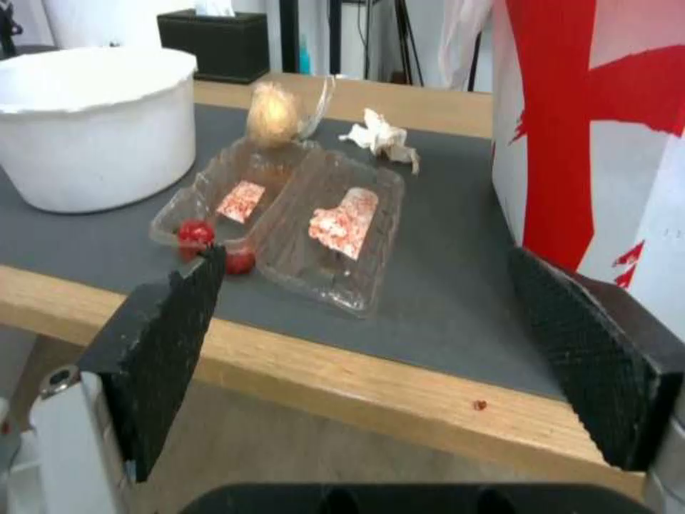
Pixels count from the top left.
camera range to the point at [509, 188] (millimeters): 305
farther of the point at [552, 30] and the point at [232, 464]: point at [232, 464]
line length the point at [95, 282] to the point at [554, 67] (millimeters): 389
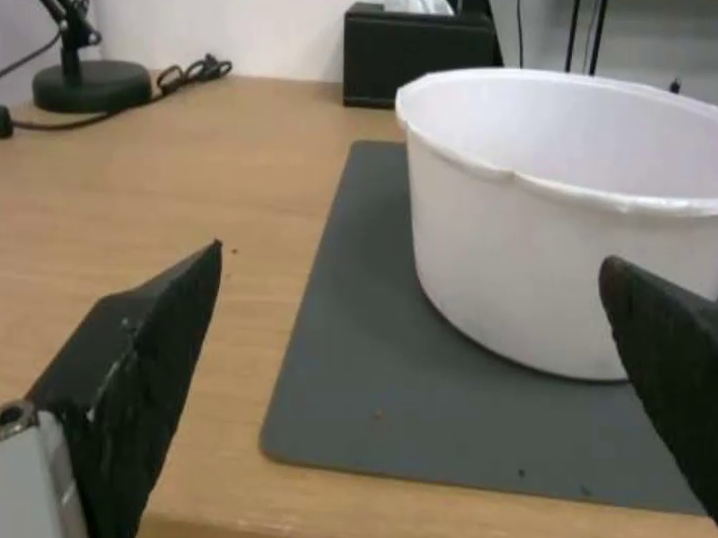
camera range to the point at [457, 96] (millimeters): 393
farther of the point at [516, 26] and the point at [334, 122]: point at [516, 26]
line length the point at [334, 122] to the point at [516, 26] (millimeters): 2499
